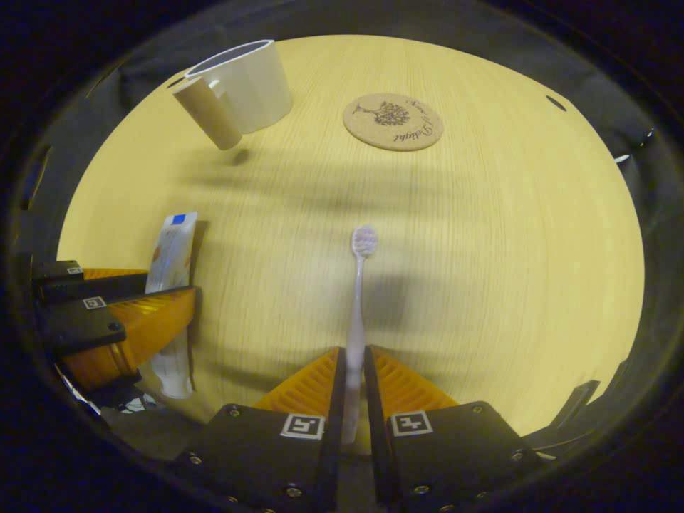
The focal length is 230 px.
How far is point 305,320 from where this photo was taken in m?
0.132

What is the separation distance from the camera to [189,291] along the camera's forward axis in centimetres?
12.3

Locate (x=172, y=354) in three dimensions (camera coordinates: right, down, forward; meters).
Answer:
(-0.118, 0.074, 0.111)

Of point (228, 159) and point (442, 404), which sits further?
point (228, 159)

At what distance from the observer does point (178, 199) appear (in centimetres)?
15.8

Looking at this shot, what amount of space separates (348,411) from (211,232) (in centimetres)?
16.4

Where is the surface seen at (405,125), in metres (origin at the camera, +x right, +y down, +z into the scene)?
(0.050, -0.122, 0.154)

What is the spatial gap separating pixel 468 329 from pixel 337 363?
0.085m

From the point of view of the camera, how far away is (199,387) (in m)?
0.125

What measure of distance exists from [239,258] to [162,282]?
2.33 inches

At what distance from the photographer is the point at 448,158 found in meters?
0.148

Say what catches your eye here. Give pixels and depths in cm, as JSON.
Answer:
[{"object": "toothbrush", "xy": [358, 313], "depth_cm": 12.9}, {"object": "toothpaste", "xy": [169, 285], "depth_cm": 11.8}, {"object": "coaster", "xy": [393, 121], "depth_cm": 15.6}]

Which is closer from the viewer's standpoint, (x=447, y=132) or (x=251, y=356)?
(x=251, y=356)

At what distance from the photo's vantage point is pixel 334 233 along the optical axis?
0.142 metres

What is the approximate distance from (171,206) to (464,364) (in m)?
0.269

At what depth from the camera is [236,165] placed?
0.524 ft

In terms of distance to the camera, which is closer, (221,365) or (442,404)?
(442,404)

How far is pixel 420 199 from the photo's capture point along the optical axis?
14.3 cm
